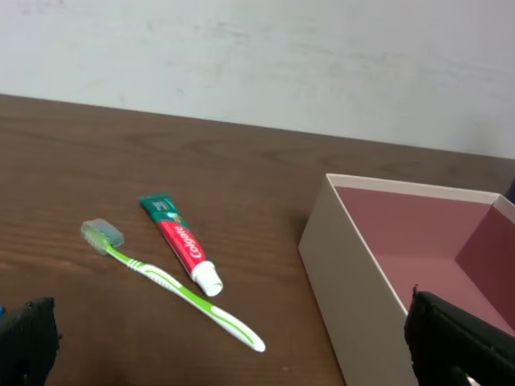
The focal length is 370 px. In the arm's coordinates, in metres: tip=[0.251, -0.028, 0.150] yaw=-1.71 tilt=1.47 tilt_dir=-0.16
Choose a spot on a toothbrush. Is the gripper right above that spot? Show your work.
Toothbrush: pixel (100, 234)
Where the gripper would land: below the image
Error right in the image ≈ -0.082 m
Error up in the image ≈ 0.189 m
Image right, in the arm's axes = (cos(yaw), sin(yaw)) = (cos(-1.71), sin(-1.71)) = (-0.139, -0.990)
Image up, in the arm's axes = (-sin(yaw), cos(yaw)) = (0.990, -0.139)
Move = error right × image right + error up × image up = -0.082 × (-0.139, -0.990) + 0.189 × (0.990, -0.139) = (0.199, 0.055) m
Target = tip + move = (0.251, -0.028) + (0.199, 0.055) = (0.450, 0.027) m
Distance to move = √(0.199² + 0.055²) = 0.206 m
Lined up (within 0.02 m)? 0.206 ≥ 0.02, so no
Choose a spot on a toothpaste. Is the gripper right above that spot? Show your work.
Toothpaste: pixel (158, 205)
Where the gripper would land: below the image
Error right in the image ≈ -0.039 m
Error up in the image ≈ 0.244 m
Image right, in the arm's axes = (cos(yaw), sin(yaw)) = (cos(-1.71), sin(-1.71)) = (-0.139, -0.990)
Image up, in the arm's axes = (-sin(yaw), cos(yaw)) = (0.990, -0.139)
Move = error right × image right + error up × image up = -0.039 × (-0.139, -0.990) + 0.244 × (0.990, -0.139) = (0.247, 0.005) m
Target = tip + move = (0.251, -0.028) + (0.247, 0.005) = (0.498, -0.023) m
Distance to move = √(0.247² + 0.005²) = 0.247 m
Lined up (within 0.02 m)? 0.247 ≥ 0.02, so no
